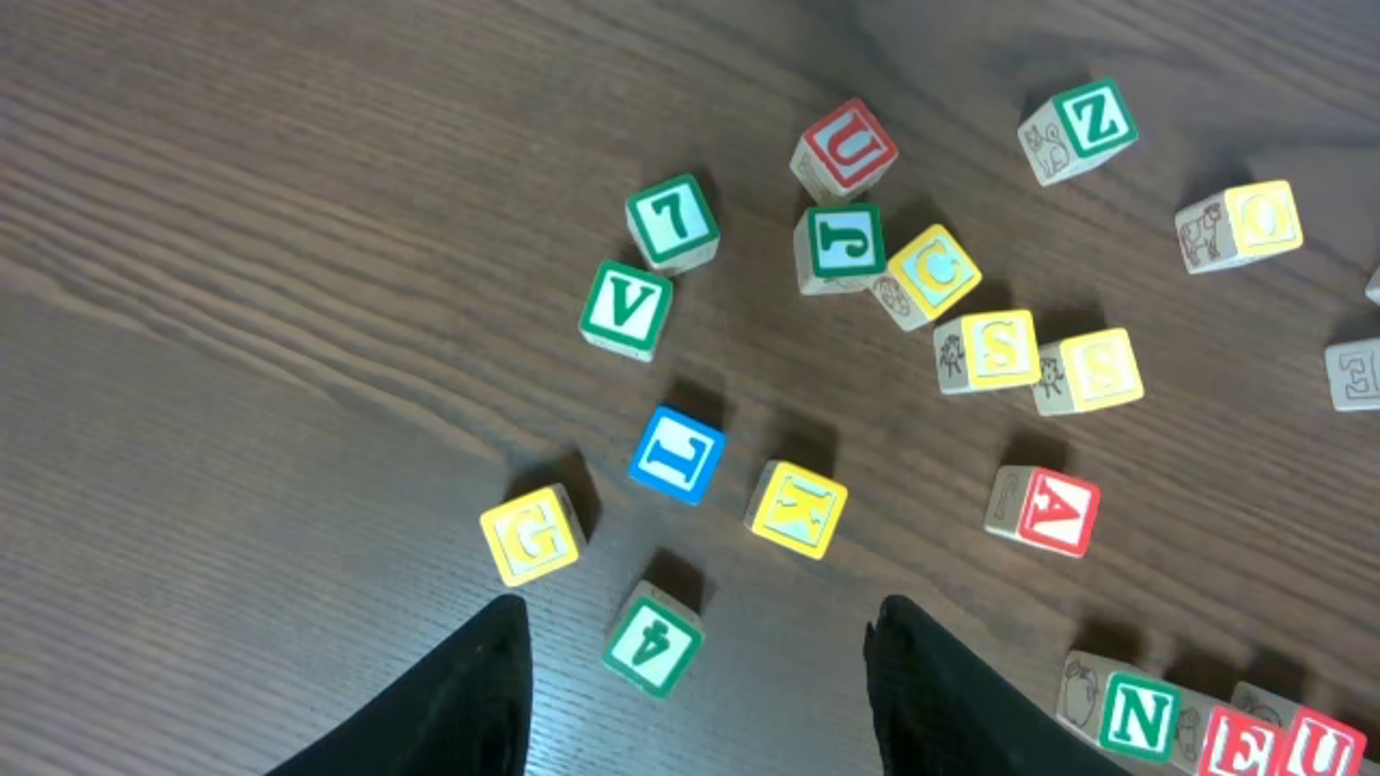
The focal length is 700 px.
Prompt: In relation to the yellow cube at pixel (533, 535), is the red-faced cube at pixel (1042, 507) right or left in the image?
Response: right

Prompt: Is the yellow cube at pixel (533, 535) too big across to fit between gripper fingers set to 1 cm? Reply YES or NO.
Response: YES

